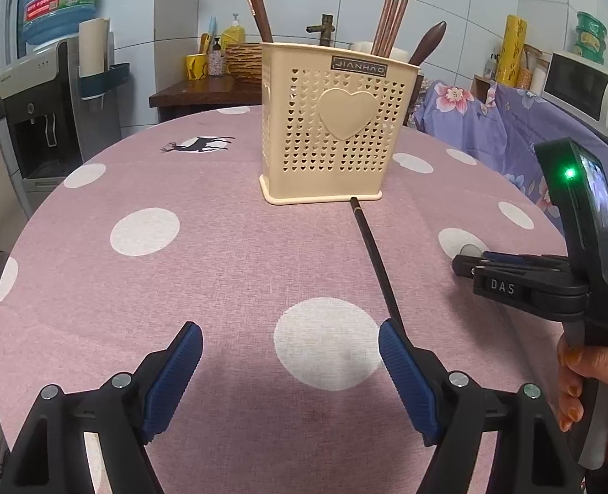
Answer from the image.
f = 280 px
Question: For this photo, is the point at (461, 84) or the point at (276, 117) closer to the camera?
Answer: It looks like the point at (276, 117) is nearer.

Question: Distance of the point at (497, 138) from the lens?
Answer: Depth: 76.5 cm.

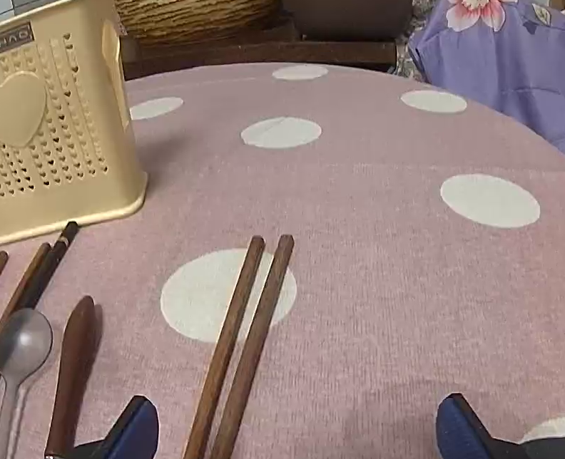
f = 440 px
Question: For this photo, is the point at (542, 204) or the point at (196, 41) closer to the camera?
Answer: It looks like the point at (542, 204) is nearer.

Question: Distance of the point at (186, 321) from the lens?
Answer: Depth: 21.2 cm.

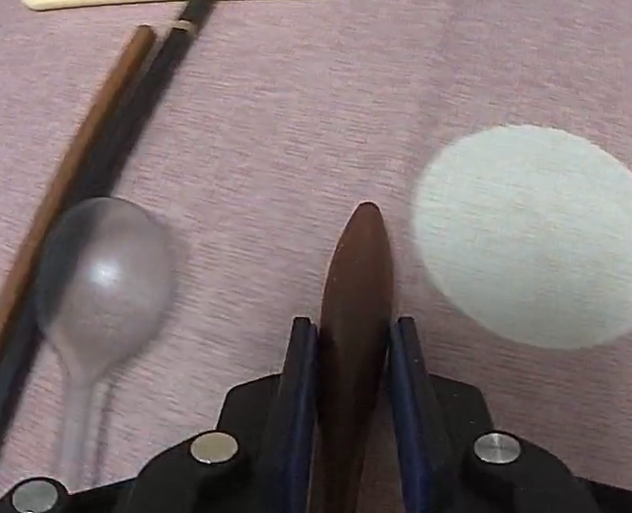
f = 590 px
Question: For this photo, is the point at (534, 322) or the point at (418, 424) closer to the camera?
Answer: It looks like the point at (418, 424) is nearer.

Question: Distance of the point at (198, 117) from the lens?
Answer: Depth: 17.1 cm.

